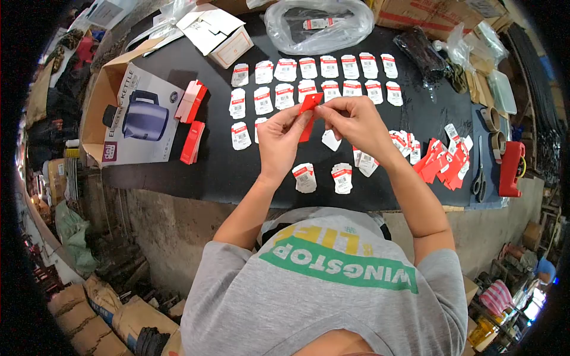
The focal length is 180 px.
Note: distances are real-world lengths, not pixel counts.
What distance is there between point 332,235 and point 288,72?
36.1cm

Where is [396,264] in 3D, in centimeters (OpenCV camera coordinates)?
(14.3, 12.6, 20.7)

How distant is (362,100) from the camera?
0.215 metres

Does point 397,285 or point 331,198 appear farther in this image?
point 331,198

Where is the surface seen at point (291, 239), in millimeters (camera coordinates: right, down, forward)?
(-5, 87, 239)

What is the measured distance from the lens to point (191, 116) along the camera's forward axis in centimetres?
39.2

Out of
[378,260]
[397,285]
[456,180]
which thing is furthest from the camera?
[456,180]

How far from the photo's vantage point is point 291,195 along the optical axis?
0.405 m

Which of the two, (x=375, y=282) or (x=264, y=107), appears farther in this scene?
(x=264, y=107)

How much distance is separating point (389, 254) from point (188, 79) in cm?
63.0

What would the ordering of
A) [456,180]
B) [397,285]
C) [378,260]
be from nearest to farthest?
[397,285] < [378,260] < [456,180]

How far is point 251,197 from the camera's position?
283mm

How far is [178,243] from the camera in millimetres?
1367

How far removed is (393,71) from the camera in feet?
1.143

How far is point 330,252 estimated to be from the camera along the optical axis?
231 millimetres

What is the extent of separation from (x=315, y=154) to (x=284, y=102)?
137mm

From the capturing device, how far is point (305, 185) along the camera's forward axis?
39.9 cm

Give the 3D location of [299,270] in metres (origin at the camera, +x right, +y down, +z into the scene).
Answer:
(0.005, 0.116, 0.204)

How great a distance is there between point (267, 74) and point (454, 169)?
54.5 centimetres

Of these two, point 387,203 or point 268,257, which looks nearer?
point 268,257

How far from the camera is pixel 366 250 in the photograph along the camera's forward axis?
235 mm

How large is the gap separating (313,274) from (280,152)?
6.75 inches

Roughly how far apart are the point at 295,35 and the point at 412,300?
1.919 ft
